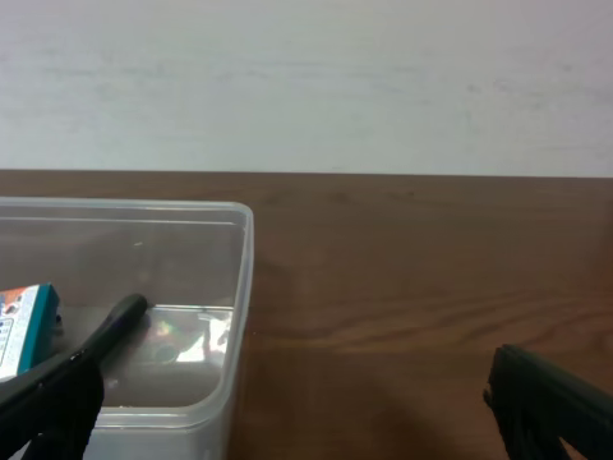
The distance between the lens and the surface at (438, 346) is 33.5cm.
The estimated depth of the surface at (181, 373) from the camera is 29.7cm.
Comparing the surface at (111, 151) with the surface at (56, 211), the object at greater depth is the surface at (111, 151).
